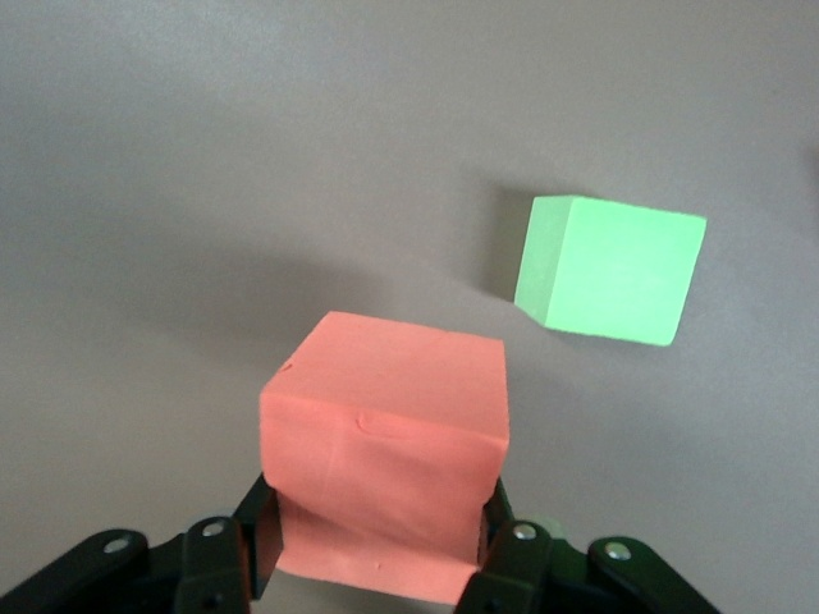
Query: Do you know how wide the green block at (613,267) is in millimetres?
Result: 58 millimeters
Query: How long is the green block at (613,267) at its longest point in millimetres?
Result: 89 millimeters
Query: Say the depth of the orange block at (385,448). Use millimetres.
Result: 118 millimeters
